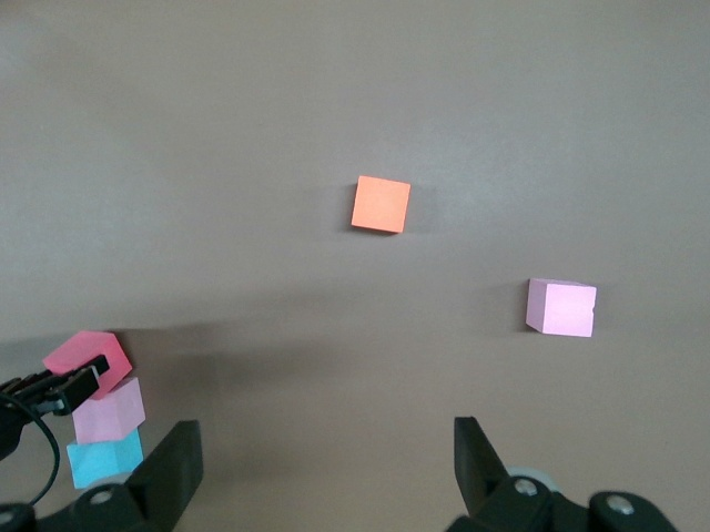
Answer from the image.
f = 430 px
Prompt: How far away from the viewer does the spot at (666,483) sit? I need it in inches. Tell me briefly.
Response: 23.2 inches.

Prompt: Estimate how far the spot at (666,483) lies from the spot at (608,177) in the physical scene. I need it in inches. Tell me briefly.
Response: About 16.9 inches.

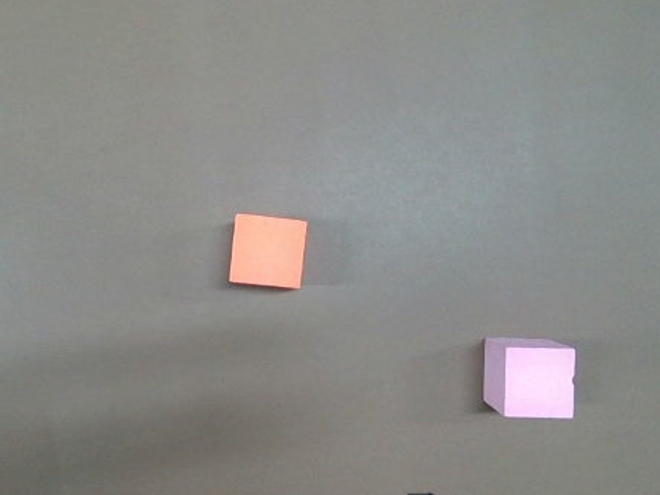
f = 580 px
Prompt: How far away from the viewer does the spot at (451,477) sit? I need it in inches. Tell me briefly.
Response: 22.0 inches.

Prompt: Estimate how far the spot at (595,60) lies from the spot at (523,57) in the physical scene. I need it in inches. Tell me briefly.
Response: About 2.6 inches.

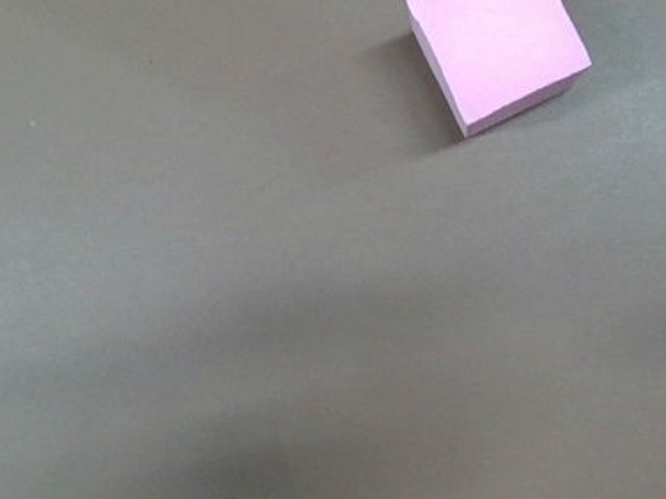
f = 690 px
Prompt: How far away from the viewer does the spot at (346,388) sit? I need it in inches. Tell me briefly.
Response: 14.8 inches.

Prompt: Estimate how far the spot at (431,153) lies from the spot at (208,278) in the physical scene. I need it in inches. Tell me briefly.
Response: About 5.6 inches.

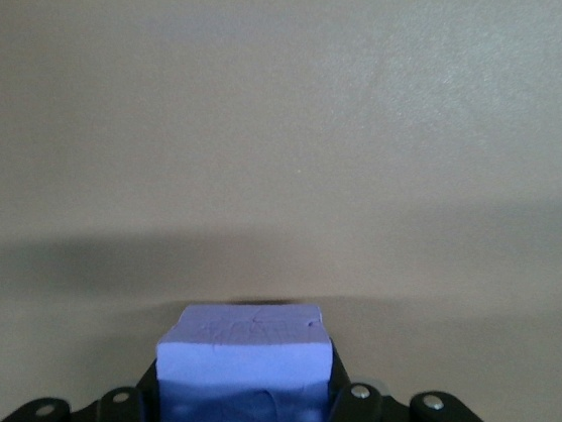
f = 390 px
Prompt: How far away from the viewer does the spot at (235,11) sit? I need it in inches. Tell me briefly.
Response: 7.2 inches.

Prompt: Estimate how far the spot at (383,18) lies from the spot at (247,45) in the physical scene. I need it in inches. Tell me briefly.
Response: About 2.6 inches.

